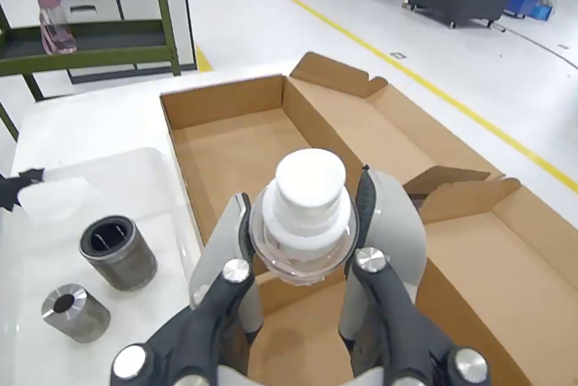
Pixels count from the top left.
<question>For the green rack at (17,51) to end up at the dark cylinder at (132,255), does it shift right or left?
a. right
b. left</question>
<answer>a</answer>
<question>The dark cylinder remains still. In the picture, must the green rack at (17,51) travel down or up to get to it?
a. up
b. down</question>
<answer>b</answer>
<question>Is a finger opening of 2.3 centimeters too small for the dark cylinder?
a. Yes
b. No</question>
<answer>a</answer>
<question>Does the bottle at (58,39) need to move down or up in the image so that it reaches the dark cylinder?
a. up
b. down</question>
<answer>b</answer>
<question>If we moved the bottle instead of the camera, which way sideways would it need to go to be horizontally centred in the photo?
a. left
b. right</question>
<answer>b</answer>
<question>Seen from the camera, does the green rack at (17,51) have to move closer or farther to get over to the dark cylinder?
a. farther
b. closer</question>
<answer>b</answer>
